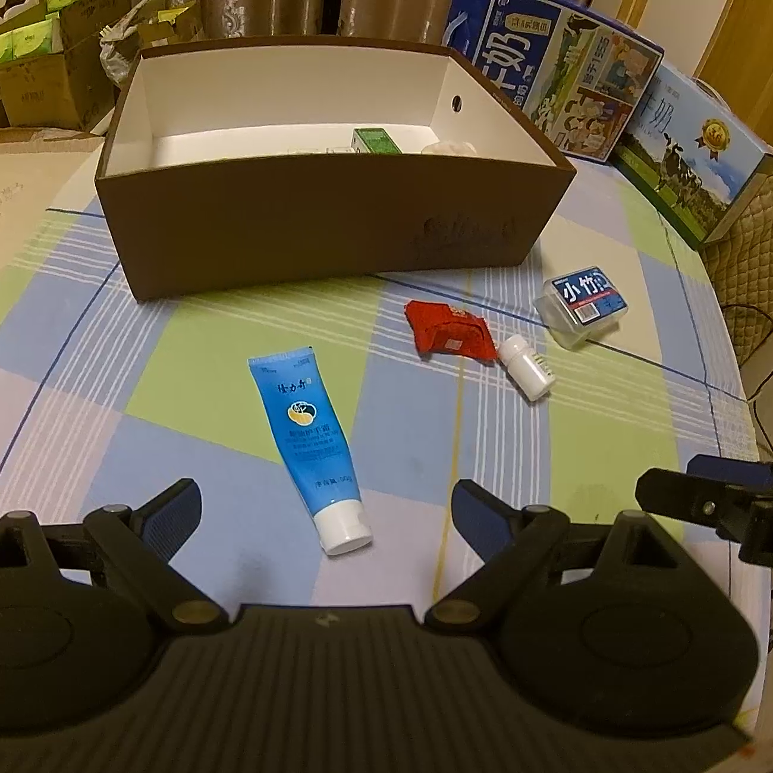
Question: Which of the blue hand-cream tube at (306,430) or the blue label at (587,291) has the larger y coordinate if y increases downward in the image?
Answer: the blue hand-cream tube

Question: Would the claim 'the blue label at (587,291) sits to the left of the blue hand-cream tube at (306,430) from the camera's view' be accurate?
Answer: no

Question: Would sliding the blue hand-cream tube at (306,430) a little leftward in the image bring it nearer to the small white bottle at (527,368)?
Answer: no

Question: Reading the picture like a line of English text, which of the blue label at (587,291) or the red packet at (445,328) would you reach first?
Answer: the red packet

Question: A puck slides from the small white bottle at (527,368) horizontally toward the right border of the image. Will it go over the image's central vertical line?
Answer: no

